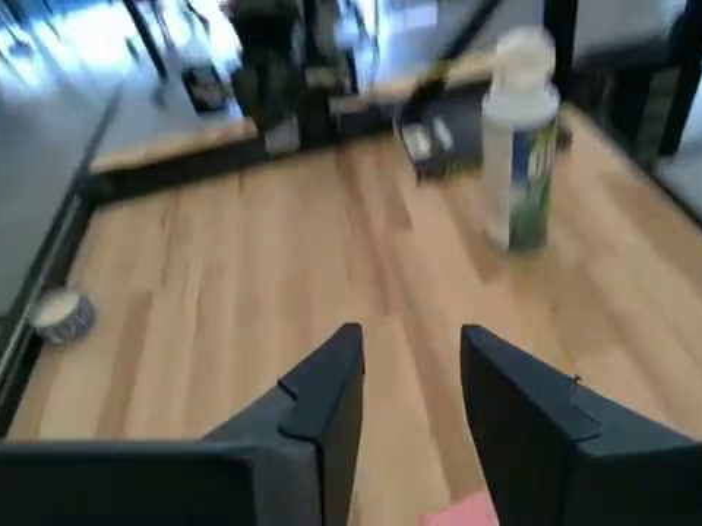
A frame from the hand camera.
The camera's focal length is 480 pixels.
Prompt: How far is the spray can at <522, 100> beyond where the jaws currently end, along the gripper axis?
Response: about 0.315 m

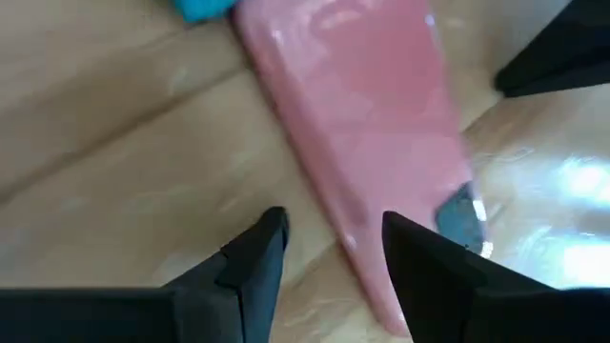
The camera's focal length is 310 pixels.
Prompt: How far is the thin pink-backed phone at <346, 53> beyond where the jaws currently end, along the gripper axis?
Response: about 0.023 m

